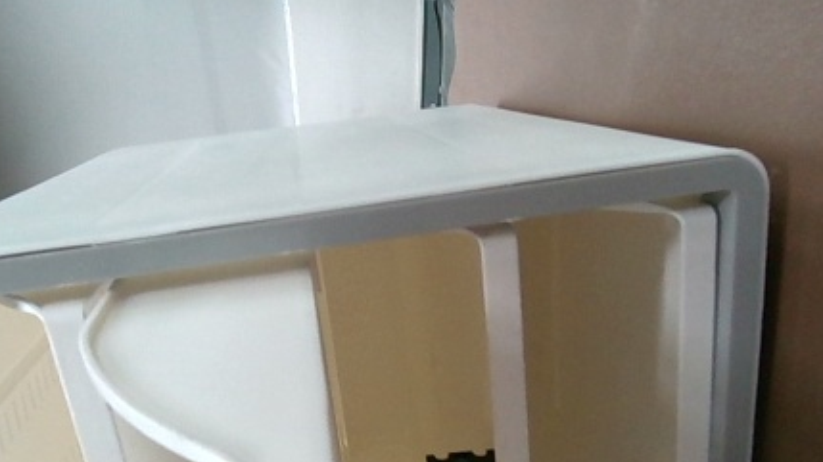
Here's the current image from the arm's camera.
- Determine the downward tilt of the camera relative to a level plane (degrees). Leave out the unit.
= 8
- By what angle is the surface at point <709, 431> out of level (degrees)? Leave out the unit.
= 50
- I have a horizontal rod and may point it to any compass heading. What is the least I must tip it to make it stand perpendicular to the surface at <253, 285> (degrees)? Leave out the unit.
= 2
